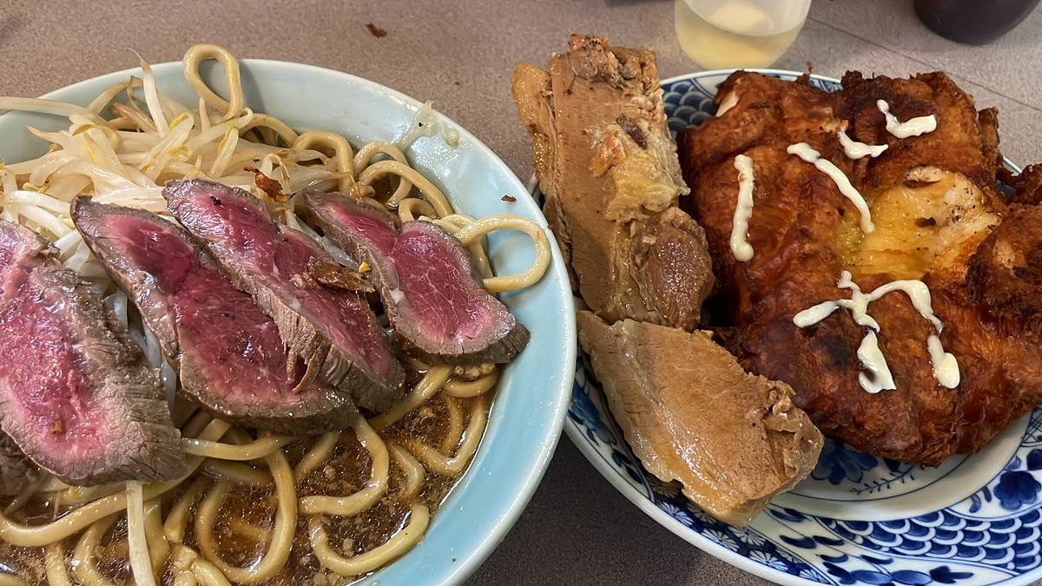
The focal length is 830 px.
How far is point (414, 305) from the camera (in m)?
0.26
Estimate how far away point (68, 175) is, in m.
0.27
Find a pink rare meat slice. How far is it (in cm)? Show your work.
Pixel: (207, 323)
Endpoints: (80, 198), (316, 431)
Apparent size = √((316 - 80)² + (431 - 198)²) = 332 px
Actual size ≈ 9.5 cm
Distance from the camera = focal length × actual size / apparent size = 830 × 9.5 / 332 = 23.8 cm
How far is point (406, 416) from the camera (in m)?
0.26
